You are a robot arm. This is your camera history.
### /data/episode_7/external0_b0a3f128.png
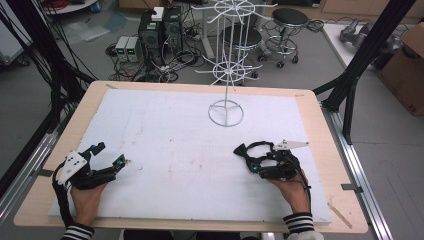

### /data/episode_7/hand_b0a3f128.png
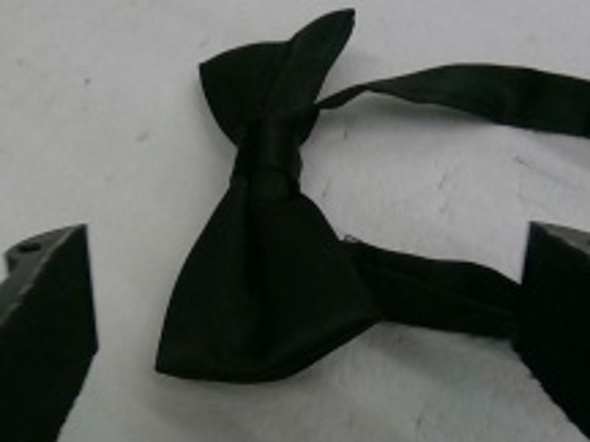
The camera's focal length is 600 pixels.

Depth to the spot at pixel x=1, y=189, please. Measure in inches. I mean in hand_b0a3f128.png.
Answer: 6.3 inches
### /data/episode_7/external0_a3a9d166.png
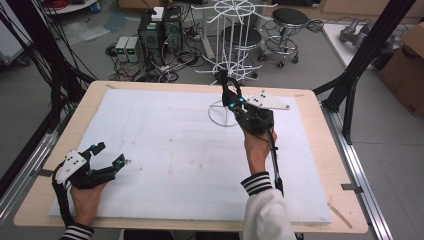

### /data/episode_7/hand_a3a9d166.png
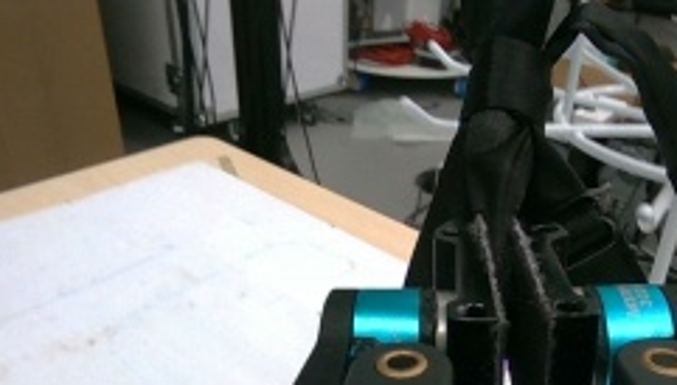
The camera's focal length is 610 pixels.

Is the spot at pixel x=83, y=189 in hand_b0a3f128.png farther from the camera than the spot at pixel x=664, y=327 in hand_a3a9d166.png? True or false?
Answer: True
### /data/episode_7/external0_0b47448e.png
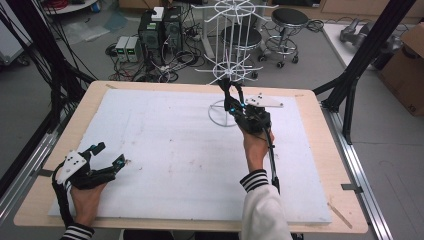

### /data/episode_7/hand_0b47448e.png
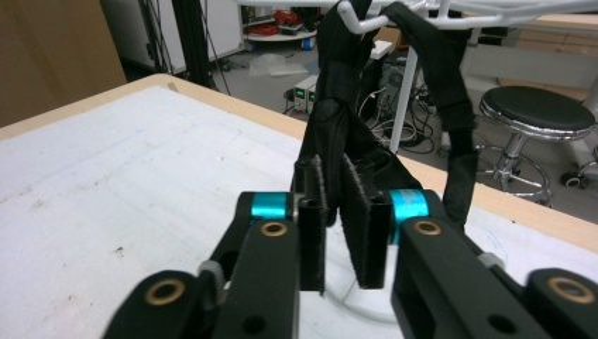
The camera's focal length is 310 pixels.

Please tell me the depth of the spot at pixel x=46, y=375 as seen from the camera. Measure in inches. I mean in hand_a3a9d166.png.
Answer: 15.1 inches
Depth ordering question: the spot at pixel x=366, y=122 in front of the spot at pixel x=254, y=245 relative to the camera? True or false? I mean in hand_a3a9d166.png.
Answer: False
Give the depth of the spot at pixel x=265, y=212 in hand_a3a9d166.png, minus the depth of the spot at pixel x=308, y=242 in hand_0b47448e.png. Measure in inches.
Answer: 18.9 inches
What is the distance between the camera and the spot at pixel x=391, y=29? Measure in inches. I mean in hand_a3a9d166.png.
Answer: 124.3 inches
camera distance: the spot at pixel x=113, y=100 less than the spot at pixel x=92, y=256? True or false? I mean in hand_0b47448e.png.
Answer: False
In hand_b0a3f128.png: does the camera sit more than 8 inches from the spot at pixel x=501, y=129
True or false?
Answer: False
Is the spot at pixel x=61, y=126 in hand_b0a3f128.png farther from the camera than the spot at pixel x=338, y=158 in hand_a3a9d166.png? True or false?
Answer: False
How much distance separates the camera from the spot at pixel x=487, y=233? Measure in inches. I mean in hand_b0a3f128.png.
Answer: 5.6 inches
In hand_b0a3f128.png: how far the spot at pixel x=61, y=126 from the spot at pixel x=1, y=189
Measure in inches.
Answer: 1.0 inches
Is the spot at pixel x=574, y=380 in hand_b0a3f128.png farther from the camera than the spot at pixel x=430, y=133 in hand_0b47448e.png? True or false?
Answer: False
